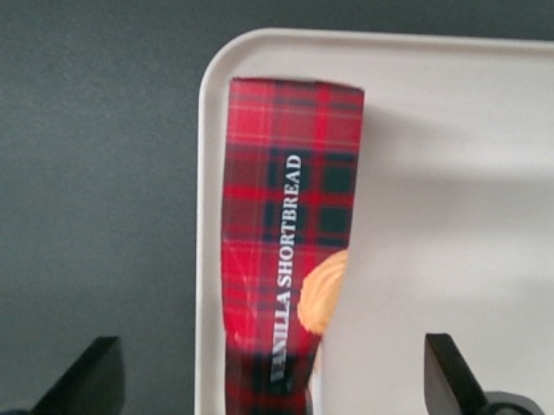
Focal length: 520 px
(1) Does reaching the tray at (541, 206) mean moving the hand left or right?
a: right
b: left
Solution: a
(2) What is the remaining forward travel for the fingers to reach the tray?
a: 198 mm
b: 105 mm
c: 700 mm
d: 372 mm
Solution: b
